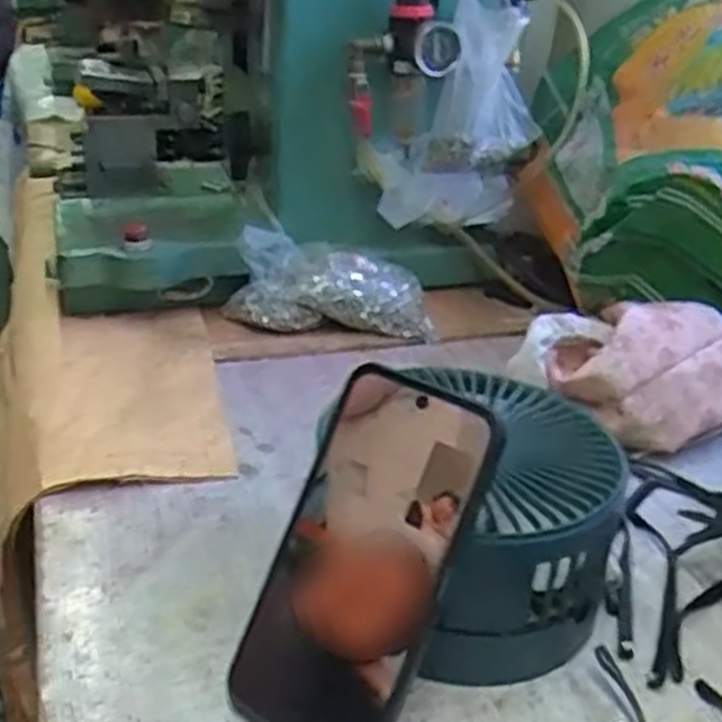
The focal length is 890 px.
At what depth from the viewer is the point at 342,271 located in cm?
75.3

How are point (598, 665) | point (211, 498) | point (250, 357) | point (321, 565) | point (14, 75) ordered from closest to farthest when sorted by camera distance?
point (321, 565)
point (598, 665)
point (211, 498)
point (250, 357)
point (14, 75)

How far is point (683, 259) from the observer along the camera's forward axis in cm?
70.7

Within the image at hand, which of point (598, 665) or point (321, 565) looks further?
point (598, 665)

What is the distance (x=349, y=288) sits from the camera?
29.57 inches

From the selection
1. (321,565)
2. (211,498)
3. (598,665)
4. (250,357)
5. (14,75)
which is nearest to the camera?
(321,565)

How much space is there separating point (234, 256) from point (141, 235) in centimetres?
8.0

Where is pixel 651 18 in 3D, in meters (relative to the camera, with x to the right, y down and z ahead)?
(0.305, -0.359, 0.918)

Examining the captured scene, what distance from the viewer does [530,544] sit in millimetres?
406

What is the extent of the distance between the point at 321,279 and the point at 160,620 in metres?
0.356

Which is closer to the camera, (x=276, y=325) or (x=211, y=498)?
(x=211, y=498)

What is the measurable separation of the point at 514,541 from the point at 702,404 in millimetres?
283

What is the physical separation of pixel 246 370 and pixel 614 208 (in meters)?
0.309

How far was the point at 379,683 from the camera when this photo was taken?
1.274 feet

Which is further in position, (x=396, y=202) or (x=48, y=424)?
(x=396, y=202)

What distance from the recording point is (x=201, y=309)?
0.794m

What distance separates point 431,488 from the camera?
0.395 meters

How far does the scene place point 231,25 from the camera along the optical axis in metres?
0.913

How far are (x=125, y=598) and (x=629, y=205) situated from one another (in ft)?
1.469

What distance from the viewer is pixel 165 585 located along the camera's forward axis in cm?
48.7

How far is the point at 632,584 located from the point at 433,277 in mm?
427

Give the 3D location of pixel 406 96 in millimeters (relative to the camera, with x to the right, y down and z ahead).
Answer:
(39, -228, 749)

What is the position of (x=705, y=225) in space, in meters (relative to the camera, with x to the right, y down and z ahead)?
(0.263, -0.104, 0.684)
